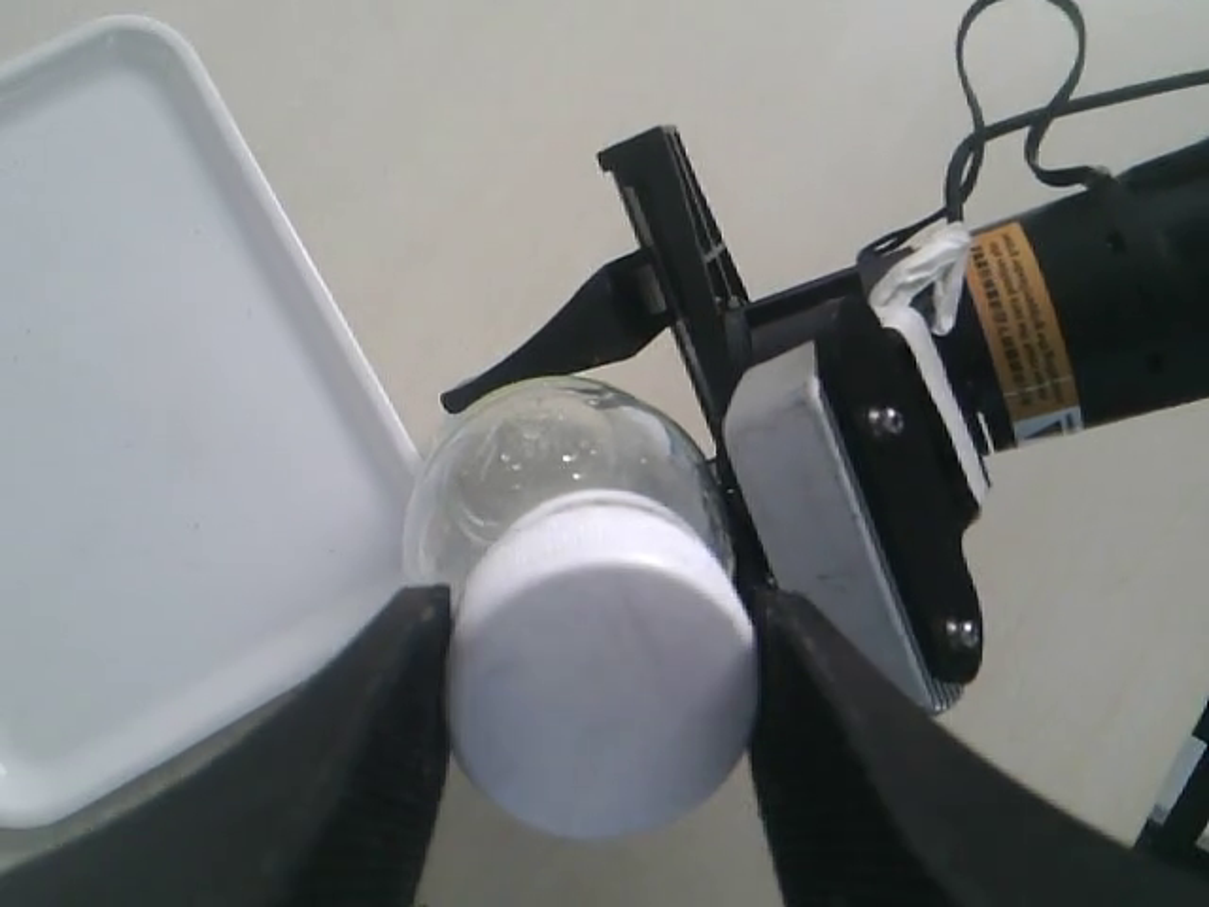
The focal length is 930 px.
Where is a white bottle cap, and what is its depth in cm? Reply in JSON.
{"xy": [601, 656], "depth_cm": 10.3}
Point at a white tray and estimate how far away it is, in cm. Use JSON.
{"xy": [208, 458], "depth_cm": 35.1}
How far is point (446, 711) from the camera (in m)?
0.108
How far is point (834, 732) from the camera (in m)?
0.088
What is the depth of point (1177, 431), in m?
0.380
